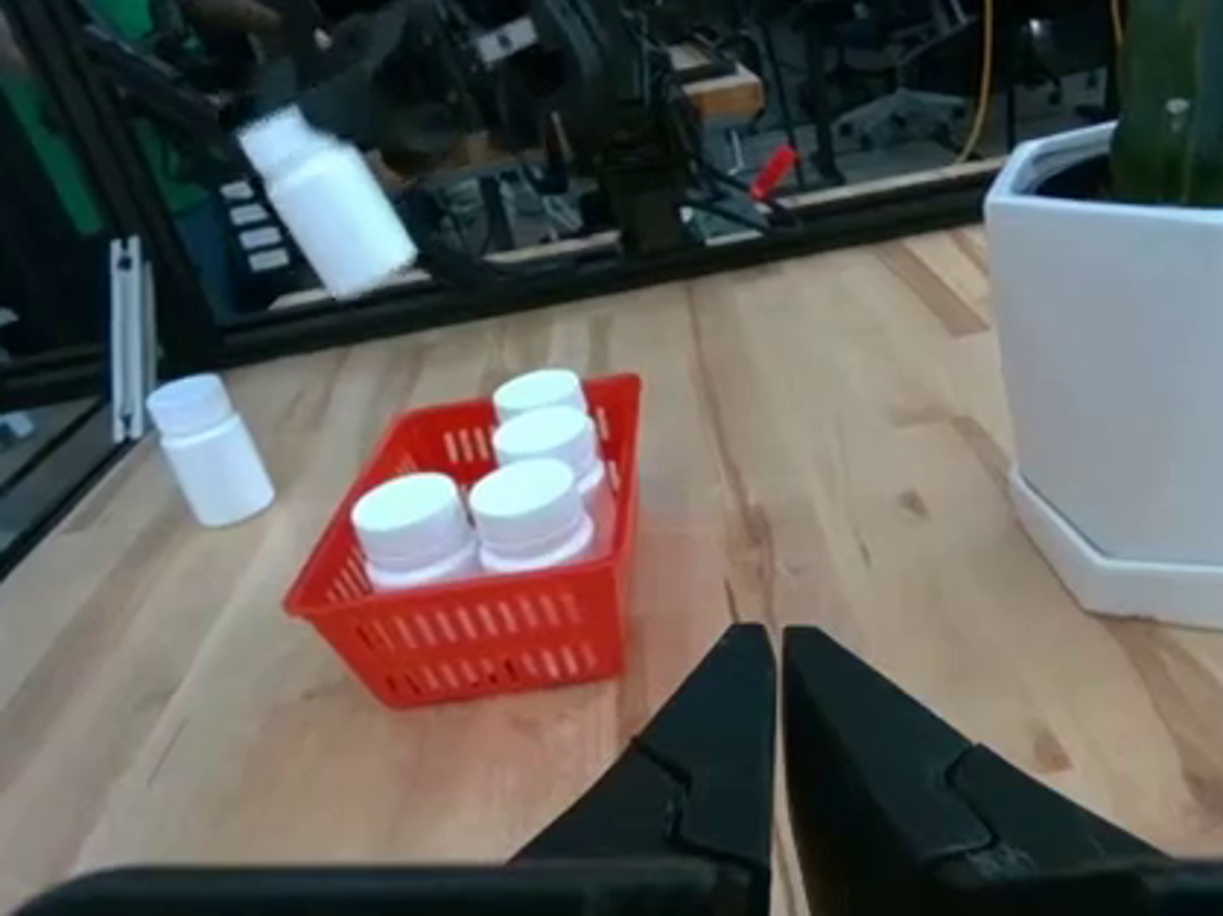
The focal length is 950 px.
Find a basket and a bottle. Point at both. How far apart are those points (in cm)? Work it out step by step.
Basket: at (497, 634), depth ≈ 31.5 cm
Bottle: at (214, 459), depth ≈ 47.9 cm
Gap across the image ≈ 19.2 cm
Depth gap = 47.9 − 31.5 = 16.4 cm
Total distance = √(gap across the image² + depth gap²) = √(19.2² + 16.4²) = 25.3 cm
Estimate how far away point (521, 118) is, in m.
0.438
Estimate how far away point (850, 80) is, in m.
4.305
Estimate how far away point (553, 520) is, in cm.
30.6
